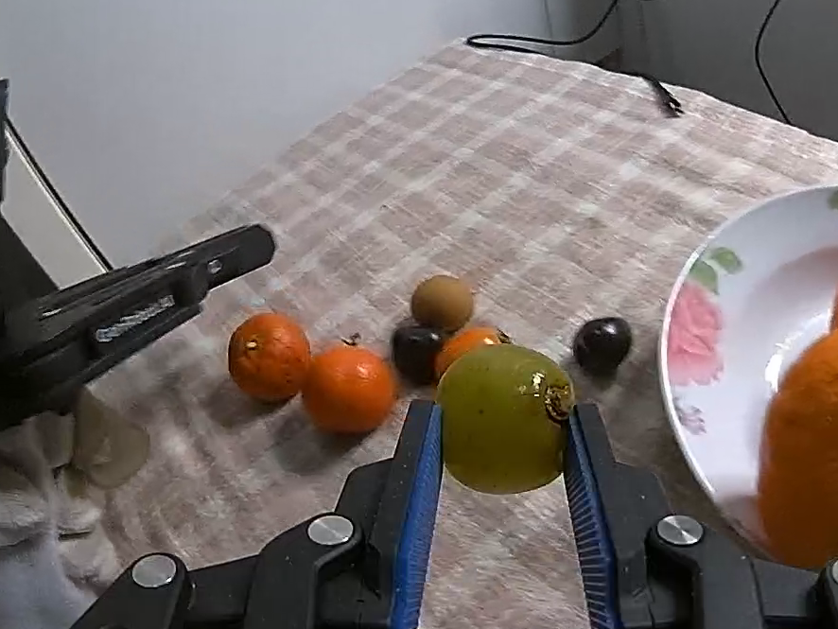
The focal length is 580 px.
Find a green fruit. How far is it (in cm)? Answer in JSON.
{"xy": [505, 402], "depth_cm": 11.6}
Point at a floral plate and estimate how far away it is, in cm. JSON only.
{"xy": [753, 295], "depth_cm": 21.5}
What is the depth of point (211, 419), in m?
0.248
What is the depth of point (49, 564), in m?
0.142
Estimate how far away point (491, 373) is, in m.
0.120
